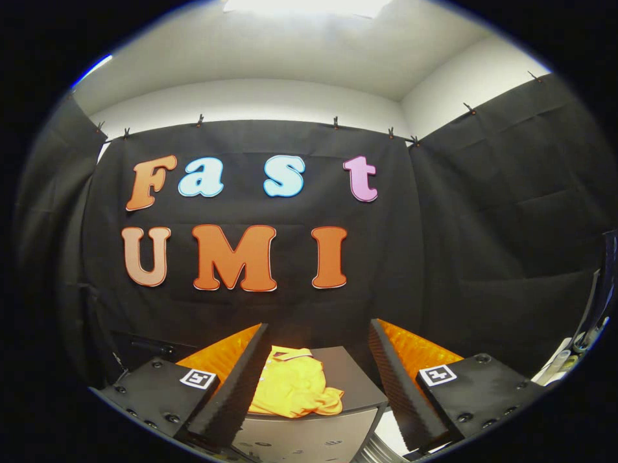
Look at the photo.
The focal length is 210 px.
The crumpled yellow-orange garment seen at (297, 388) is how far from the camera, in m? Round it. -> 0.30 m, roughly.
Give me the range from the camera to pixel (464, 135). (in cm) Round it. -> Depth: 85 cm.
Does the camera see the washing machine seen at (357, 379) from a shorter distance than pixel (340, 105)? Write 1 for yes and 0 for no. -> 1
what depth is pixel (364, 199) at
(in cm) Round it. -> I'd say 113 cm.
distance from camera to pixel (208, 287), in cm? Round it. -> Roughly 84 cm from the viewpoint.
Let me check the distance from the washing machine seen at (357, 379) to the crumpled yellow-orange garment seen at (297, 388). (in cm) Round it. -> I'd say 14 cm.
